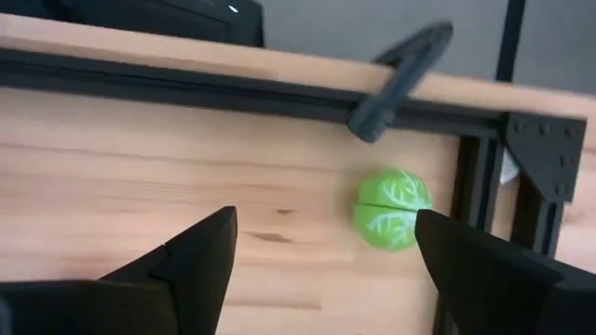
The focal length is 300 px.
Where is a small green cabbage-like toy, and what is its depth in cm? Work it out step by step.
Location: (394, 194)
Edge pixels: (373, 246), (407, 172)
Size in pixels = sqrt((407 - 373)**2 + (246 - 172)**2) = 81 px
Actual size ~ 5.1 cm
Depth = focal length * actual size / size in pixels = 300 * 5.1 / 81 = 18.9 cm
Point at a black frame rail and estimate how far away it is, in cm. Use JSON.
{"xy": [541, 138], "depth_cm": 21.5}
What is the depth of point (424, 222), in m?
0.10
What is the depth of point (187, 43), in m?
0.19
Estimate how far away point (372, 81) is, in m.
0.21
